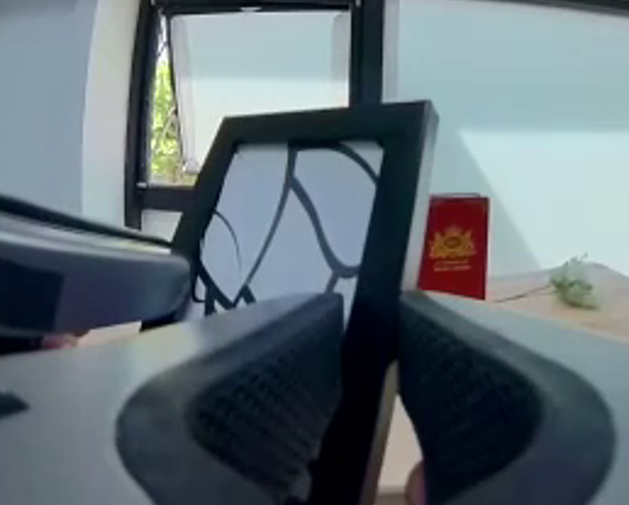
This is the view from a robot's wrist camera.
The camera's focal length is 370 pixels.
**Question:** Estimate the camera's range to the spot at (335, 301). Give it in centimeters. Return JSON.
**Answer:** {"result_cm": 12}

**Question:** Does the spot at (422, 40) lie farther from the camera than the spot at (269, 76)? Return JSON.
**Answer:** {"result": false}

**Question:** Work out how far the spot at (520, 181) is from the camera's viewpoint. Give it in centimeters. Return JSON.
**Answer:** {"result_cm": 134}

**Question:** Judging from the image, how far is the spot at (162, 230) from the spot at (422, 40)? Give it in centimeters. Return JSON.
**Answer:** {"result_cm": 128}

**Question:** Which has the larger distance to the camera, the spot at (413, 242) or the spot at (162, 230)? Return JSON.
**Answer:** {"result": "spot at (162, 230)"}

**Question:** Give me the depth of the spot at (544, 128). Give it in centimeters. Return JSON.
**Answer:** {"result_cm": 126}

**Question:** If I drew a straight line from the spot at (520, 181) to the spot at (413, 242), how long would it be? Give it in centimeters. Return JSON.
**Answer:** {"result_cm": 147}

